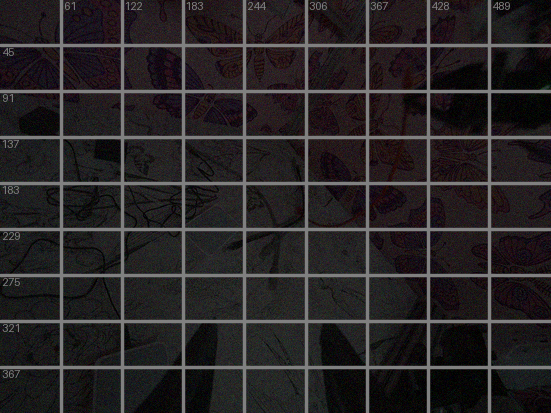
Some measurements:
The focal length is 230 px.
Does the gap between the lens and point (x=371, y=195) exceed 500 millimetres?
yes

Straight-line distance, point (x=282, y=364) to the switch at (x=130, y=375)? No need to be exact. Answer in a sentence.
A string stretched from point (x=282, y=364) to the switch at (x=130, y=375) would measure 205 millimetres.

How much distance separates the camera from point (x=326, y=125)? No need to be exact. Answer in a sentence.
Along the camera's viewing axis, point (x=326, y=125) is 872 millimetres out.

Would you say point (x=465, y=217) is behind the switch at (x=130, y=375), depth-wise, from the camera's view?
yes

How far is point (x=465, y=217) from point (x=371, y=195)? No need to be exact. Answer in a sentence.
In the real scene, point (x=465, y=217) and point (x=371, y=195) are separated by 248 millimetres, point to point.

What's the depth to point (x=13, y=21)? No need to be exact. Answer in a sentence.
Seen from the camera, point (x=13, y=21) lies at a depth of 357 millimetres.

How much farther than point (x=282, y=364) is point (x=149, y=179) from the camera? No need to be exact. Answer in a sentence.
Seen from the camera, point (x=149, y=179) lies further off than point (x=282, y=364) by about 86 millimetres.

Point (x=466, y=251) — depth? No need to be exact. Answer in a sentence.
The scene depth at point (x=466, y=251) is 636 millimetres.

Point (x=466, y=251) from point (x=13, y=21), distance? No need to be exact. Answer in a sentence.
Going straight from point (x=466, y=251) to point (x=13, y=21) covers 1051 millimetres.

